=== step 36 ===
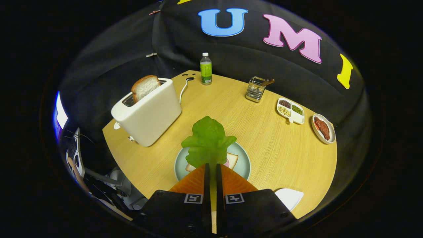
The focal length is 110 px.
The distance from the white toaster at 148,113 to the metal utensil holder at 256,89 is 43.9 cm.
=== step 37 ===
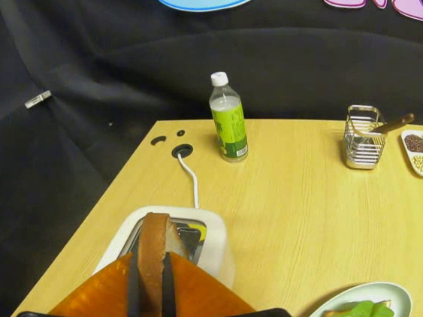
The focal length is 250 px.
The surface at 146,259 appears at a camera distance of 12.5 cm.
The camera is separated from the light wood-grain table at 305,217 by 41.7 cm.
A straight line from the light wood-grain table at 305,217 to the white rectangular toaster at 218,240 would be 25.3 cm long.
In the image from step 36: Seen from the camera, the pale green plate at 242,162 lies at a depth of 27.1 cm.
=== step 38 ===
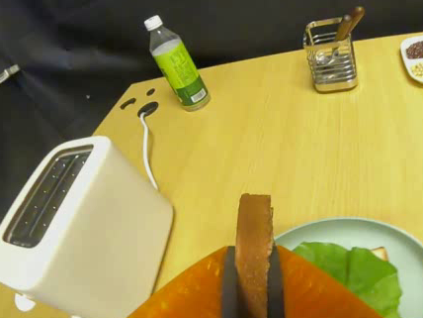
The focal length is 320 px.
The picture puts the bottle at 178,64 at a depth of 59.5 cm.
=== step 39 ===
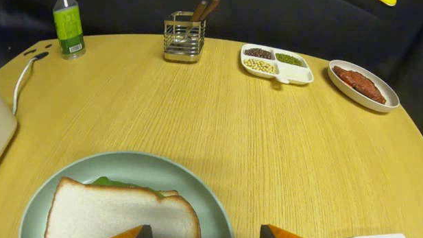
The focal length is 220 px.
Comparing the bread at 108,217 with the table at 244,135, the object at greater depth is the table.
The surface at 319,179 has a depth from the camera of 25.1 cm.
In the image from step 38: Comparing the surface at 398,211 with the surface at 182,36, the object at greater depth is the surface at 182,36.
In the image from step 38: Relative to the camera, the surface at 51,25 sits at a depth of 81.6 cm.
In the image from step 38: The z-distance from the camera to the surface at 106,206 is 30.0 cm.
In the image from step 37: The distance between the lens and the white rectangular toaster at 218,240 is 22.8 cm.
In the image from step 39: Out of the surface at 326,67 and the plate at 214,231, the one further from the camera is the surface at 326,67.
